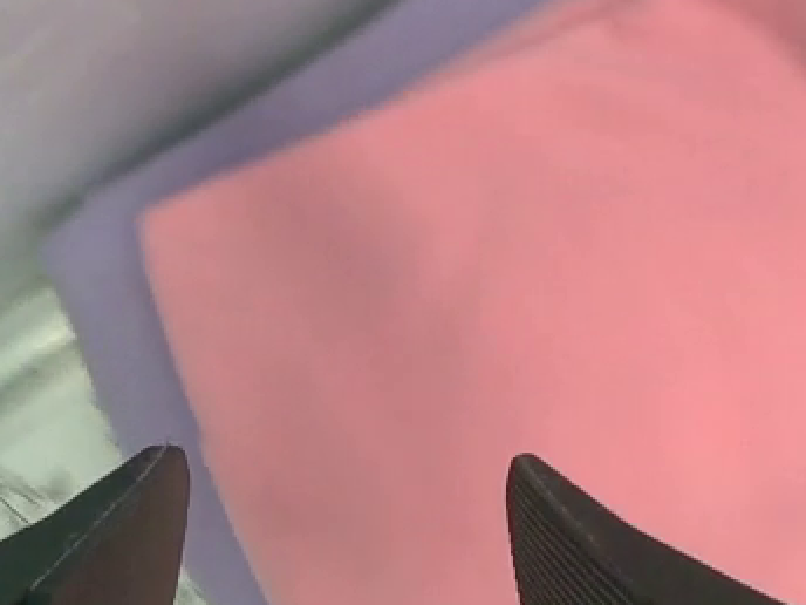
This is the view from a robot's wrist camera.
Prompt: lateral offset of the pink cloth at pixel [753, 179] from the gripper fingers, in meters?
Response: Estimate: 0.094 meters right.

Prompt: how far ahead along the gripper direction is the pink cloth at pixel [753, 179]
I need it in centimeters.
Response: 8.5 centimeters from the fingertips.

